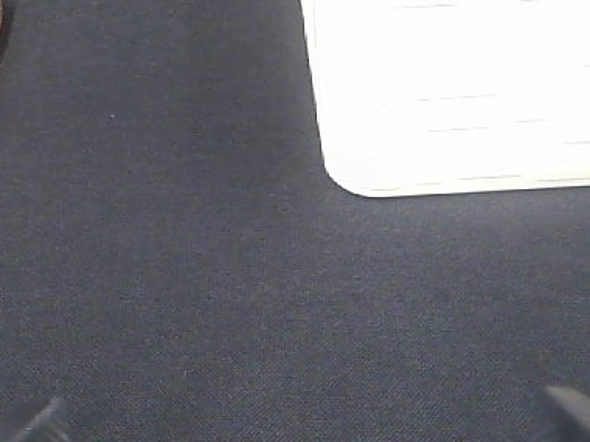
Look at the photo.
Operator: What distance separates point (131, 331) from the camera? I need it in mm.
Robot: 416 millimetres
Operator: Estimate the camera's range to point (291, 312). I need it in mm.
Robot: 424 millimetres
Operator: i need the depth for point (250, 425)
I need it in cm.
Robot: 38.0 centimetres
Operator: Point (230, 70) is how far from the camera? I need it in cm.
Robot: 56.5 centimetres
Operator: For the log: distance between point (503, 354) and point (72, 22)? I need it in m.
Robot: 0.405 metres
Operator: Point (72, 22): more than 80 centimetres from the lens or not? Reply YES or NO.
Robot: NO
